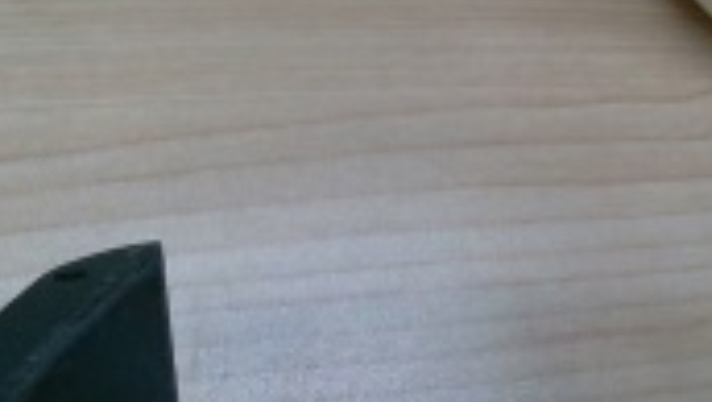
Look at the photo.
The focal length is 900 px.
Question: Range to the surface at (254, 250)?
Answer: 14.7 centimeters

Question: Camera-wise, the surface at (283, 296) or the surface at (196, 93), which is closer?
Answer: the surface at (283, 296)

Question: I want to know how far the surface at (117, 213) is from the camera.
Answer: 15.0 centimeters

Question: Judging from the image, how far is the surface at (254, 250) from the surface at (221, 155)?
Answer: 2.0 centimeters

Question: Distance, the surface at (283, 296) to the surface at (117, 213)?
Answer: 3.1 centimeters

Question: Can you tell if the surface at (221, 155) is more than 40 centimeters away from the camera?
Answer: no

